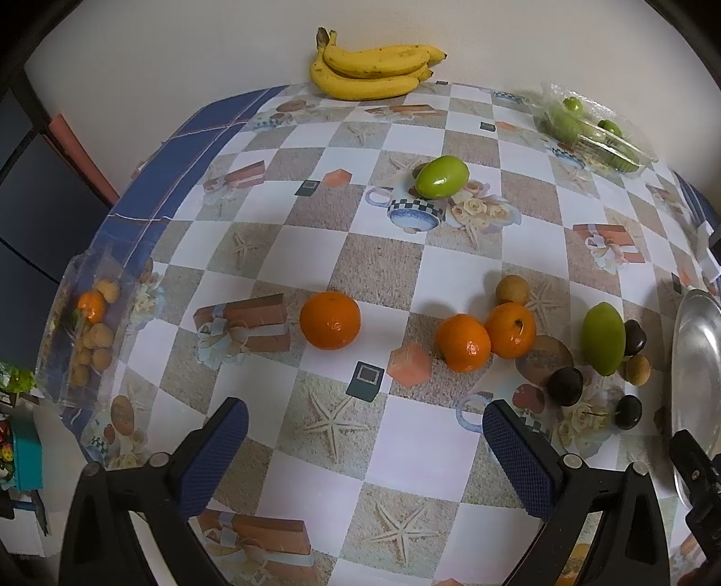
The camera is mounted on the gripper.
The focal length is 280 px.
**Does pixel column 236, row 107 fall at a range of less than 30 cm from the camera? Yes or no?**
no

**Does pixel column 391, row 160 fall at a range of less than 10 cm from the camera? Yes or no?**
no

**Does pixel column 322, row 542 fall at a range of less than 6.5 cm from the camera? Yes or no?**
no

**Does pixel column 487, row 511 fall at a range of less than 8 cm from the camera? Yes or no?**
no

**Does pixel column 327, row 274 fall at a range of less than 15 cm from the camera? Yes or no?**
no

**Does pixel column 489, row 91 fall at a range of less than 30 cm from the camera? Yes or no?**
no

